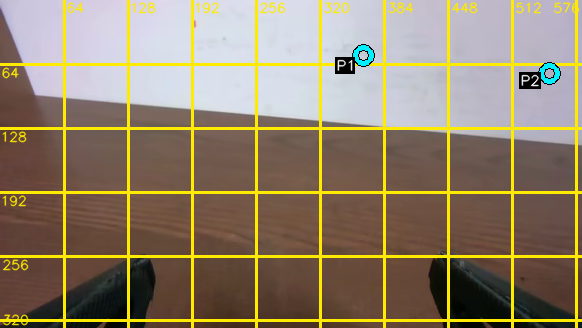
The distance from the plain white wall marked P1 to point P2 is 35 cm.
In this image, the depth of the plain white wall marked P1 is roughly 54 cm.
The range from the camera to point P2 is 54 cm.
